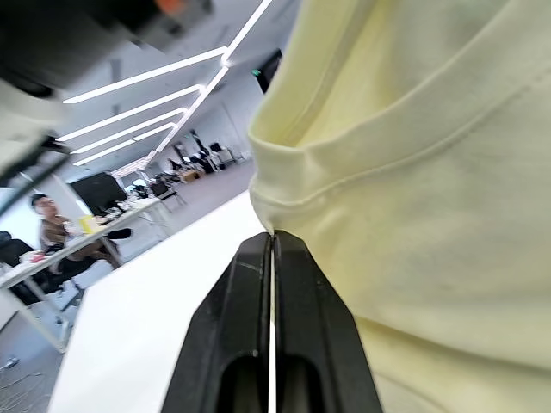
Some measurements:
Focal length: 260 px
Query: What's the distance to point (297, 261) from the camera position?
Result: About 7.1 centimetres
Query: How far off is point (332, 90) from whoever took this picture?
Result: About 9.5 centimetres
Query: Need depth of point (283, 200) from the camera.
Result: About 9.3 centimetres
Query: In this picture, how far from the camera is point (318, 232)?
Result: About 9.6 centimetres
